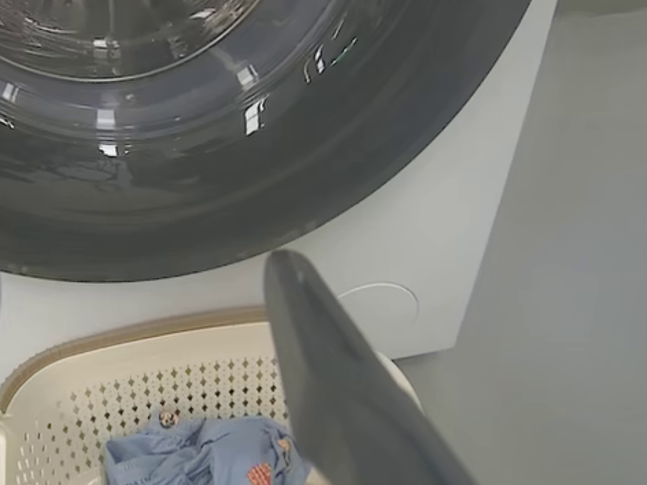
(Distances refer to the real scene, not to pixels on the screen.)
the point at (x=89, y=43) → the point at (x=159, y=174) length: 10.2 cm
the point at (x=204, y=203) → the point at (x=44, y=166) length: 10.4 cm
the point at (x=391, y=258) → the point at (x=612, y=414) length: 24.9 cm
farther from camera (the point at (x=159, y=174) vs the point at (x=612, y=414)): the point at (x=612, y=414)
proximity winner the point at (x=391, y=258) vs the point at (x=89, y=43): the point at (x=89, y=43)
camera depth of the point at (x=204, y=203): 42.8 cm
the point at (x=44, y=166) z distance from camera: 38.6 cm
